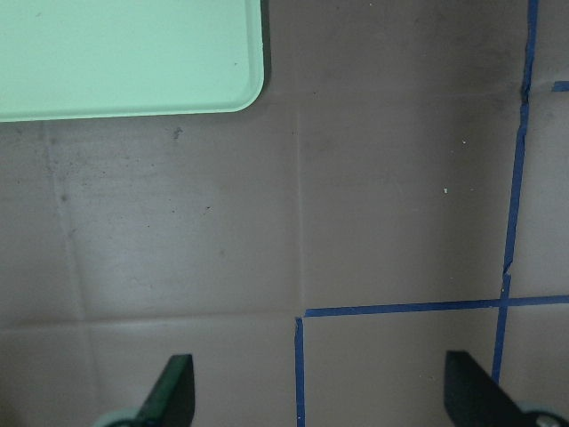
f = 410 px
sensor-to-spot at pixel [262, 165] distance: 42.6 cm.
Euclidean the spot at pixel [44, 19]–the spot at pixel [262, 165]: 24.2 cm.
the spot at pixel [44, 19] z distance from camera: 37.7 cm.
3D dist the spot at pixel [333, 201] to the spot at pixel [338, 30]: 16.9 cm.
